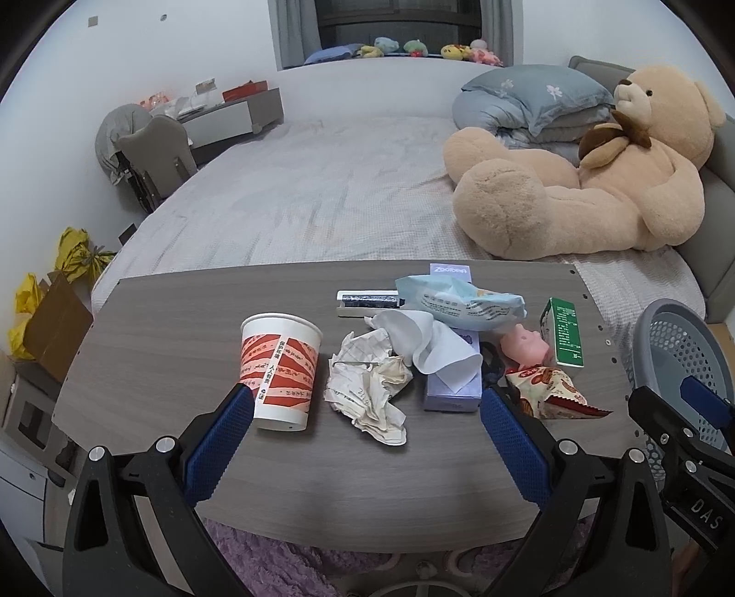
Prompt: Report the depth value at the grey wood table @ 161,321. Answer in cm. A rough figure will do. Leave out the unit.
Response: 31

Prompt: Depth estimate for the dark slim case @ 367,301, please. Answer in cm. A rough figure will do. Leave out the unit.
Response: 29

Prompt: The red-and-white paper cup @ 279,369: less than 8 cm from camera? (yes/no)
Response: no

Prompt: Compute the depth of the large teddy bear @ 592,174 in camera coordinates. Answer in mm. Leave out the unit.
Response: 548

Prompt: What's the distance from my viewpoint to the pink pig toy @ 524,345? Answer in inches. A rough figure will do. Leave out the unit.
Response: 9

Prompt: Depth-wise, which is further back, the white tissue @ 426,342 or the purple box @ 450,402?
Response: purple box

